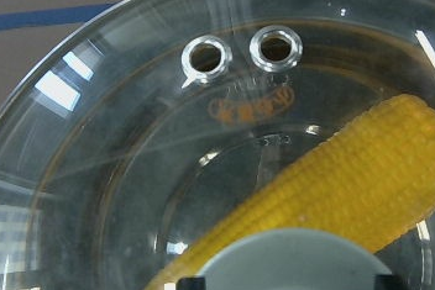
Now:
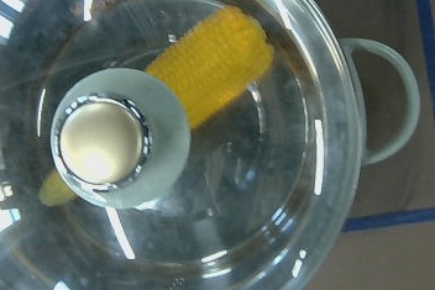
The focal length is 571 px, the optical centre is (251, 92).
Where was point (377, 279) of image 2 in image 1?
out of view
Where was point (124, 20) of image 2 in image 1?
[243, 99]
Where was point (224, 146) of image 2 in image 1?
out of view
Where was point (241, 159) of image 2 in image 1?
out of view
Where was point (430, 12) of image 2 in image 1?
out of view
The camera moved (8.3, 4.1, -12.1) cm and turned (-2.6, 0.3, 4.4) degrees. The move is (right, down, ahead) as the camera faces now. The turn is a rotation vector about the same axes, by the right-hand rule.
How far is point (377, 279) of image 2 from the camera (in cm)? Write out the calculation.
In image 1: out of view, so can't triangulate
Depth by eye ≈ 43.6 cm
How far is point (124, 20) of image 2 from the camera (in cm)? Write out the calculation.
In image 1: (243, 99)
Lens distortion: small
With the camera's turn undone = (243, 99) rotated by (2.6, -0.3, -4.4) degrees = (240, 74)
Shift in x = 240 − 124 = 116 px
Pixels from centre = 240 − 251 = -11 px
Depth = (focal length × move right − pixels from centre × move ahead) ÷ shift = (571 × 8.3 − (-11) × (-12.1)) ÷ 116 = (4739.3 − 133.1) ÷ 116 = 4606.2 ÷ 116 = 39.7 cm
